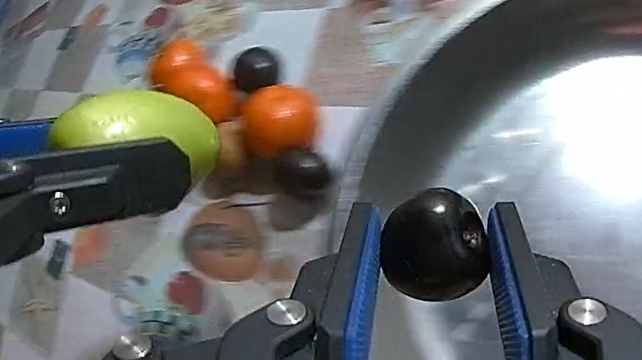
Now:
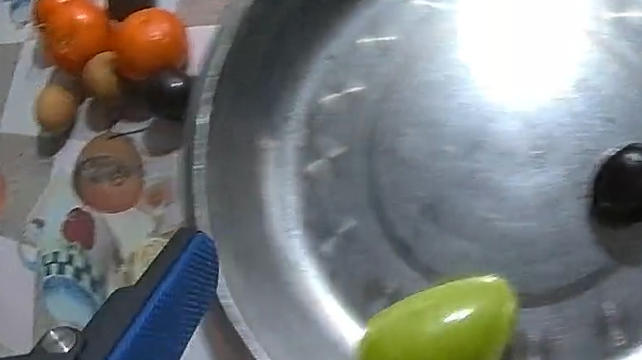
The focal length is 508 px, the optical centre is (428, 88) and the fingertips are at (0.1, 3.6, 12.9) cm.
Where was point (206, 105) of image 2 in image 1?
[350, 187]
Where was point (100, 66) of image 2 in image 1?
[223, 135]
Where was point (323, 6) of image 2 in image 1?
[465, 97]
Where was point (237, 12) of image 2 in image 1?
[384, 98]
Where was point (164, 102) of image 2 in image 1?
[293, 180]
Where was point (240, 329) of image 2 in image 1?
out of view
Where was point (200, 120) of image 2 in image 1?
[342, 202]
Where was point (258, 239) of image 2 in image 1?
[395, 317]
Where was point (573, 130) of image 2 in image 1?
out of view
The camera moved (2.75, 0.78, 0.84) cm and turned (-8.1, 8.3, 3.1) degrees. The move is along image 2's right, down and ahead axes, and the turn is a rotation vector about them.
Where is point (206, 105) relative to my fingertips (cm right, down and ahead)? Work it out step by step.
Same point in image 1: (350, 187)
Lens distortion: too large to triangulate
Depth ≈ 17.5 cm
Right of the camera ≈ -8.2 cm
Down from the camera ≈ 0.6 cm
From the fingertips = (right, down, depth) − fingertips = (-8.2, 0.6, 17.5) − (0.1, 3.6, 12.9) = (-8.3, -3.0, 4.6) cm
Is that point where the fingertips would close? no
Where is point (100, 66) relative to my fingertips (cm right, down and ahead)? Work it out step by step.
Same point in image 1: (223, 135)
Lens distortion: too large to triangulate
Depth ≈ 20.5 cm
Right of the camera ≈ -15.6 cm
Down from the camera ≈ -1.1 cm
From the fingertips = (right, down, depth) − fingertips = (-15.6, -1.1, 20.5) − (0.1, 3.6, 12.9) = (-15.7, -4.7, 7.6) cm
Is that point where the fingertips would close? no
